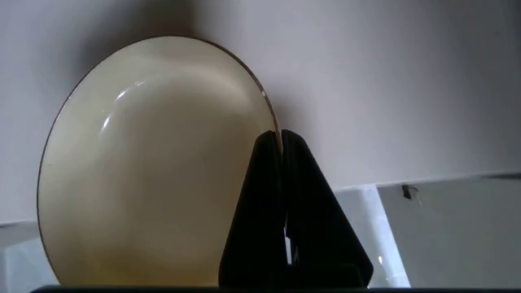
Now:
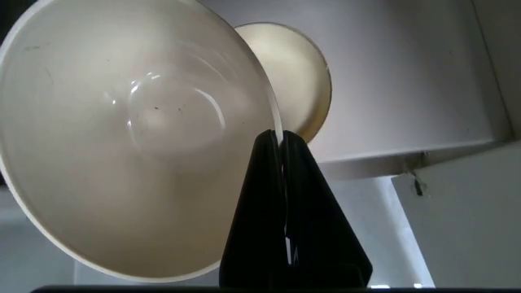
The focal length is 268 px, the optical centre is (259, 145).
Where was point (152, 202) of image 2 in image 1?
out of view
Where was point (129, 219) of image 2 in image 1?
out of view
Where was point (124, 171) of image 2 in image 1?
out of view
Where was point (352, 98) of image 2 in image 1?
[345, 108]
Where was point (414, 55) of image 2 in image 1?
[434, 48]
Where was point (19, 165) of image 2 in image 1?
out of view
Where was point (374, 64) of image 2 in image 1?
[378, 59]
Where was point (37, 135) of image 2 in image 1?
out of view
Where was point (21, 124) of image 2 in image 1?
out of view
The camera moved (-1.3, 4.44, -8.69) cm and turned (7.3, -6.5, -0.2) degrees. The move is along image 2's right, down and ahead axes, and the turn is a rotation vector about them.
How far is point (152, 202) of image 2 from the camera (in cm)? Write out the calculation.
Same point in image 1: out of view, so can't triangulate
Estimated depth ≈ 18.6 cm
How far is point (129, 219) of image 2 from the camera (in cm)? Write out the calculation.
Same point in image 1: out of view, so can't triangulate
Estimated depth ≈ 17.8 cm
